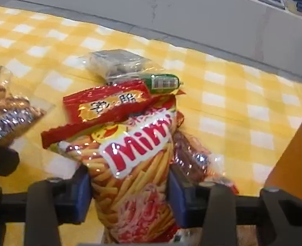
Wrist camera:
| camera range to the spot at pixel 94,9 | 1.464 metres. |
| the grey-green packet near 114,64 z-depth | 0.324 metres. |
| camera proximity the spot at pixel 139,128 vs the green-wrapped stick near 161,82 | The spot at pixel 139,128. |
